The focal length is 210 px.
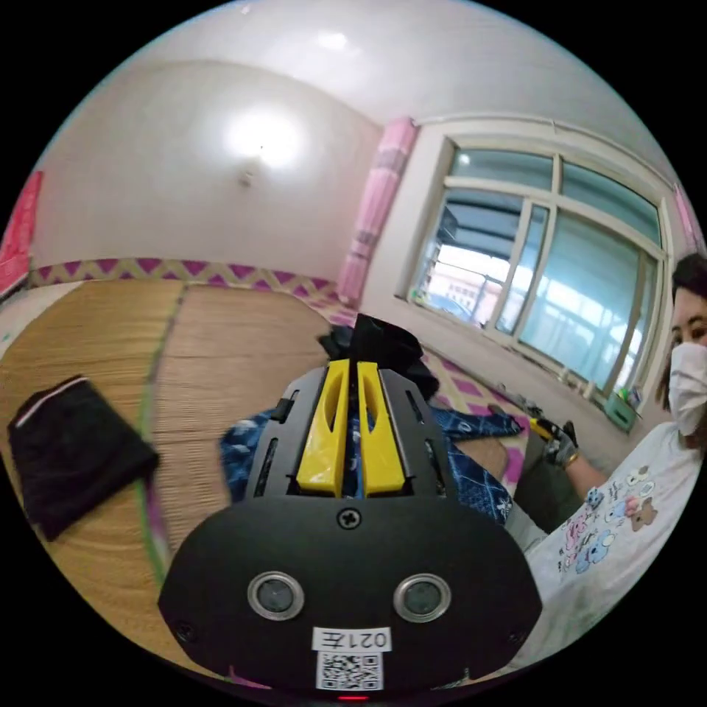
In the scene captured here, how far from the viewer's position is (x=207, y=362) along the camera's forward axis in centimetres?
60.0

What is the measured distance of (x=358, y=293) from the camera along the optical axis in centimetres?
230.1

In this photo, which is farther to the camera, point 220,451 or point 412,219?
point 412,219

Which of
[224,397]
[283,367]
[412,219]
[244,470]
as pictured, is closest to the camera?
[244,470]

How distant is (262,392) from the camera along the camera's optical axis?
0.59 m

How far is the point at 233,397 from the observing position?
0.52 meters

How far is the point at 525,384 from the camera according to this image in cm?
118.4

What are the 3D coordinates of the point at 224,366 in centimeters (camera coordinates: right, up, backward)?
(-44.2, -2.2, -62.3)

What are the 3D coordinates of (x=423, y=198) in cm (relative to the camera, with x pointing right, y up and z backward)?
(67.1, 160.0, -163.2)

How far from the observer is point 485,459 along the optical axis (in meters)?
0.59

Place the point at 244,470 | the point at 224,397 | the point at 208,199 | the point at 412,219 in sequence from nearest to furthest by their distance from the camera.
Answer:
the point at 244,470 → the point at 224,397 → the point at 208,199 → the point at 412,219

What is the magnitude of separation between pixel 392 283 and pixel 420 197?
956mm

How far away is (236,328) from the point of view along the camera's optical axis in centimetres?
90.1

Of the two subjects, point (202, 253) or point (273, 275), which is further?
point (273, 275)

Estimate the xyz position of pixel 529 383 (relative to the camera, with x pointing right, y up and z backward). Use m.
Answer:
(1.240, -0.167, -1.171)

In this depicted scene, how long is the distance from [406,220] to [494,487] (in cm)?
225.8

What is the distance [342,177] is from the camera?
1.68m

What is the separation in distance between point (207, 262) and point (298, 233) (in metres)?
0.92

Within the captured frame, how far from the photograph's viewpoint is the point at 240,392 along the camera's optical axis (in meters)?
0.55

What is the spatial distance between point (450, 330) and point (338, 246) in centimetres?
153.0

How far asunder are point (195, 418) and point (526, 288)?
2.07 meters

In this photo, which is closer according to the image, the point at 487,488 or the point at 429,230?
the point at 487,488

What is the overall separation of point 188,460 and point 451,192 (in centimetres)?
272.6
